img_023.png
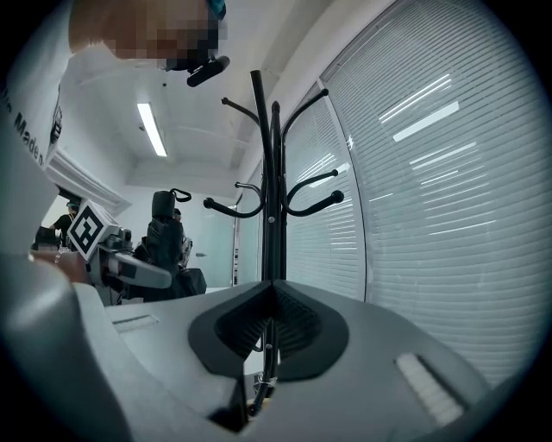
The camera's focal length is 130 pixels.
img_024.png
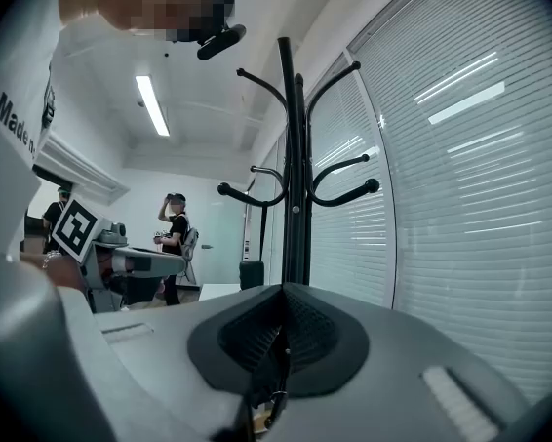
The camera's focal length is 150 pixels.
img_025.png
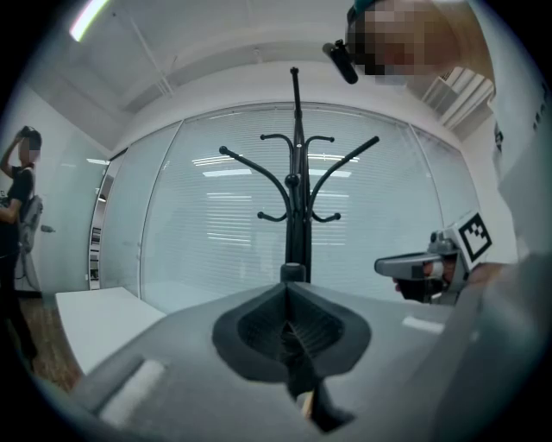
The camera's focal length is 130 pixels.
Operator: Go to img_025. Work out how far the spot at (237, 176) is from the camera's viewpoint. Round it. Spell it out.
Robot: Eighty-eight centimetres.
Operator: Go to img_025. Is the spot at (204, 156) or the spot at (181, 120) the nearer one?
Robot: The spot at (204, 156).
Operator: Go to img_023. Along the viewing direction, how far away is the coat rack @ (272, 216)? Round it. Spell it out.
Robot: Thirty centimetres.
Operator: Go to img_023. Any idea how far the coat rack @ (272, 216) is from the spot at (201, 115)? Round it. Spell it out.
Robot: Three hundred thirty-five centimetres.
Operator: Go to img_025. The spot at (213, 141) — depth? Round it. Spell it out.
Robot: One hundred centimetres.
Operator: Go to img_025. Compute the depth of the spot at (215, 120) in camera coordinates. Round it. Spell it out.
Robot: One hundred seven centimetres.
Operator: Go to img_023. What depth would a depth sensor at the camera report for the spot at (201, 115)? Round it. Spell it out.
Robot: Two hundred nineteen centimetres.
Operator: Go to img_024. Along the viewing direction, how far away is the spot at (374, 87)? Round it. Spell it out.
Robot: Fifty-one centimetres.
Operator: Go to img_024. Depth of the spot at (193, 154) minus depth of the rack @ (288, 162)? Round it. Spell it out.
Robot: Three hundred forty-three centimetres.
